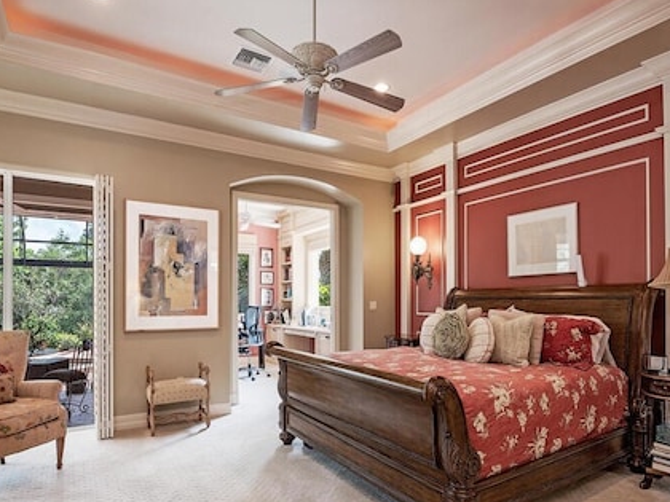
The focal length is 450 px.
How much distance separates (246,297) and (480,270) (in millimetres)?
5454

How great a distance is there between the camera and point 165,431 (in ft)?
13.8

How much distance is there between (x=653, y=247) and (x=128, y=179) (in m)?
4.74

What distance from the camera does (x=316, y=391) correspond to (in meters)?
3.34

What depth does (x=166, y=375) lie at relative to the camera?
457cm

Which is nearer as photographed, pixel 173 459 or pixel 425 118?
pixel 173 459

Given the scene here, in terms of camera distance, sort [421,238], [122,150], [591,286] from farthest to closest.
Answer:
[421,238]
[122,150]
[591,286]

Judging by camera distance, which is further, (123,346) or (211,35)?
(123,346)

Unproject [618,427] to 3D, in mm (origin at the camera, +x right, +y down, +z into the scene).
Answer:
(2058, 1295, 3126)

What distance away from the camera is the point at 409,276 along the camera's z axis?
19.8ft

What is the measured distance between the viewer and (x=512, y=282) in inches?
183

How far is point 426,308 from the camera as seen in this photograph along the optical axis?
5.73 m

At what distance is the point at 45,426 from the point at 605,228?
474cm

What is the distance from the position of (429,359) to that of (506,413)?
3.97 ft

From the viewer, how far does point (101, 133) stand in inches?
177

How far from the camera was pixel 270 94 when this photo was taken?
456 centimetres

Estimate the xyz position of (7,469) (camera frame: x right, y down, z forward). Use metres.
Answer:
(-2.46, 1.65, 3.23)

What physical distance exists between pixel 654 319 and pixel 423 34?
9.50 ft

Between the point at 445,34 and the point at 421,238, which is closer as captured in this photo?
the point at 445,34

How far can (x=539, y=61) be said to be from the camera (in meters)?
3.83

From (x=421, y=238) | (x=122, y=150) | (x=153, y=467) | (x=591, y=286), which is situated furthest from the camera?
(x=421, y=238)

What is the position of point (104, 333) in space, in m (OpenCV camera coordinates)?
(-2.20, 0.81, 4.24)

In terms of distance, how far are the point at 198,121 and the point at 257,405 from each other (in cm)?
321
